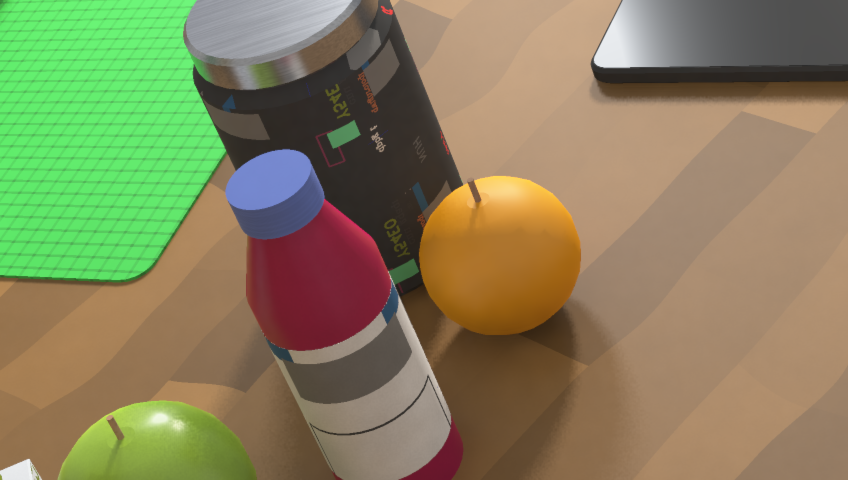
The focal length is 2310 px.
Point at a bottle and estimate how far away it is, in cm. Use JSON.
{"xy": [339, 328], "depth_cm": 77.0}
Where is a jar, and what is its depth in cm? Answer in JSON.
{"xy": [329, 109], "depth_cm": 85.0}
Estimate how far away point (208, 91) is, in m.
0.86
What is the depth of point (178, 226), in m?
1.00
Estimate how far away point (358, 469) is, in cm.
81.3
